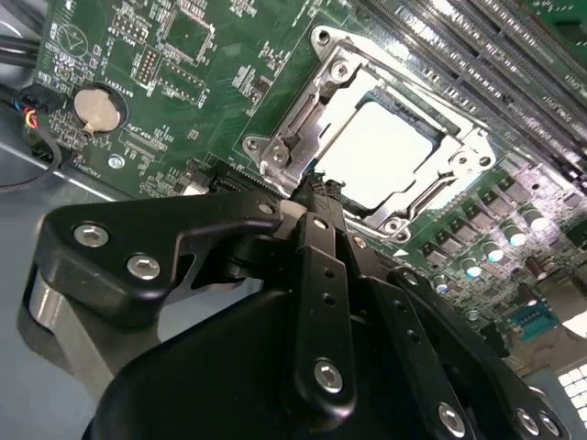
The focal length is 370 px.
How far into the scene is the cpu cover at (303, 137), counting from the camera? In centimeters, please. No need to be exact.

16 cm from the camera.

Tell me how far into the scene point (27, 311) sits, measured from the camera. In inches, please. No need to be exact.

3 in, roughly.

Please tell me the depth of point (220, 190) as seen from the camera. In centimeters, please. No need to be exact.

About 18 cm from the camera.

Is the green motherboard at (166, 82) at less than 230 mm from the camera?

Yes

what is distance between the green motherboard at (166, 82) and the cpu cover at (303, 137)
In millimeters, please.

I get 64 mm.

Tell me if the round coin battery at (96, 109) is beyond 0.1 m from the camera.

Yes

